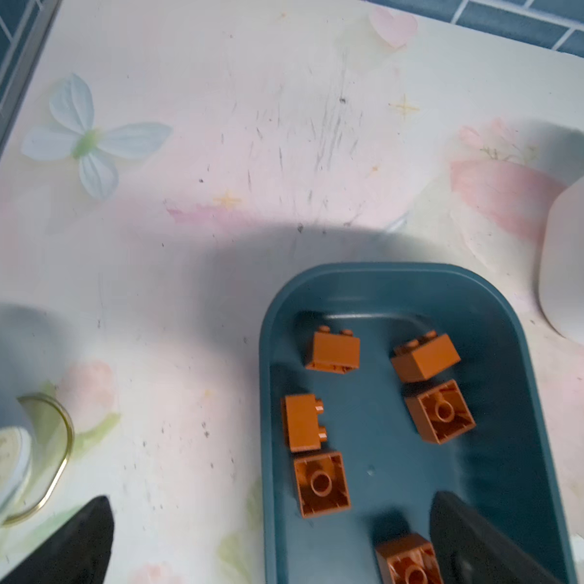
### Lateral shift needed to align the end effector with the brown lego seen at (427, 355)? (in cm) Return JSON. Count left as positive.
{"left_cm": -11.1}

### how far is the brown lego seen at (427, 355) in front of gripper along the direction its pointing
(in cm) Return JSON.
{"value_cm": 12.9}

